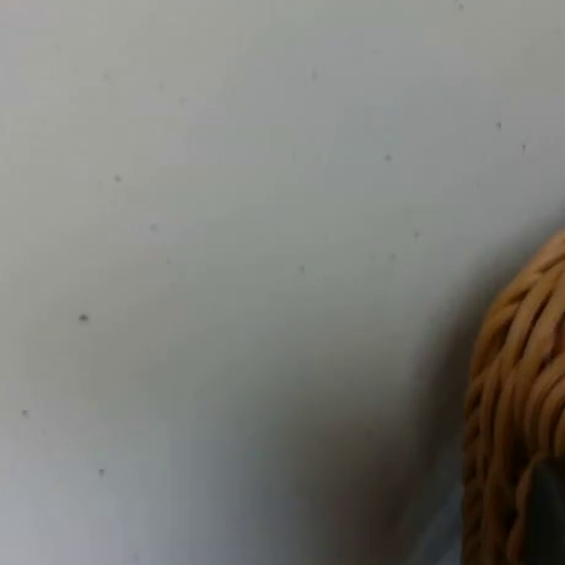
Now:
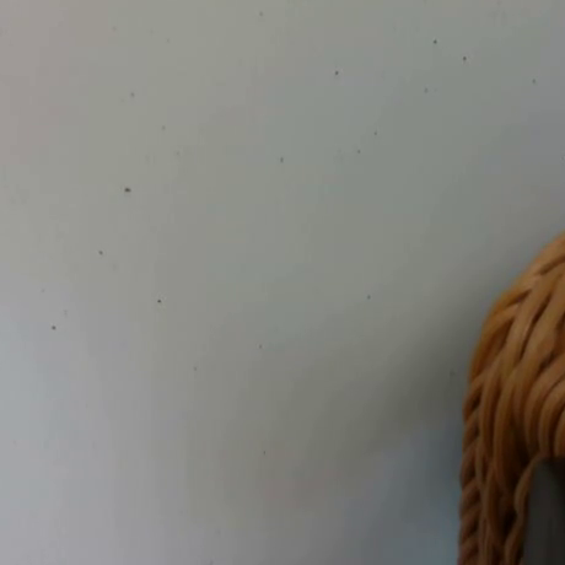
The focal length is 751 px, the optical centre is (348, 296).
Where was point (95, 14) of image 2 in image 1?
[83, 49]
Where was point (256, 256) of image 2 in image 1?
[258, 405]
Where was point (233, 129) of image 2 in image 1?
[258, 232]
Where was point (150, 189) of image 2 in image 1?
[128, 320]
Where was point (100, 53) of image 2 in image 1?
[82, 112]
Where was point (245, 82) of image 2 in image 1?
[282, 168]
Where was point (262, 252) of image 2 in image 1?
[266, 400]
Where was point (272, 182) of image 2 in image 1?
[294, 304]
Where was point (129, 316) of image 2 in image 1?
[67, 508]
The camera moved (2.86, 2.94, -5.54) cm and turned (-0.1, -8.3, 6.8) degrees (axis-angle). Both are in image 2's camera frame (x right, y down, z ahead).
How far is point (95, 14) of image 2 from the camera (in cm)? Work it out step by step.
Same point in image 1: (83, 49)
Lens distortion: small
Without the rotation = (83, 49) rotated by (0.1, 8.3, -6.8) degrees = (174, 83)
Parallax in x = 174 − 95 = 79 px
Pixels from centre = 174 − 348 = -174 px
Depth = (focal length × move right − pixels from centre × move ahead) / parallax = (751 × 2.86 − (-174) × (-5.54)) / 79 = (2147.86 − 963.96) / 79 = 1183.9 / 79 = 15.0 cm
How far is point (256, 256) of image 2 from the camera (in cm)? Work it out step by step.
Same point in image 1: (258, 405)
Lens distortion: small
Without the rotation = (258, 405) rotated by (0.1, 8.3, -6.8) degrees = (380, 406)
Parallax in y = 406 − 256 = 150 px
Pixels from centre = 406 − 296 = 110 px
Depth = (focal length × move down − pixels from centre × move ahead) / parallax = (751 × 2.94 − 110 × (-5.54)) / 150 = (2207.94 − (-609.4)) / 150 = 2817.34 / 150 = 18.8 cm
